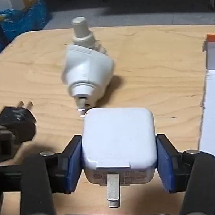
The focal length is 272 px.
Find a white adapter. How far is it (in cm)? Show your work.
Pixel: (118, 142)
Endpoints: (82, 157), (156, 157)
Size in the image = 156 - 82 = 74 px
True size ~ 3.4 cm
Distance = focal length * true size / size in the image = 272 * 3.4 / 74 = 12.5 cm
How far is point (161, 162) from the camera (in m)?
0.115
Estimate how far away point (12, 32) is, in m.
1.209
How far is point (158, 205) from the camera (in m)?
0.200
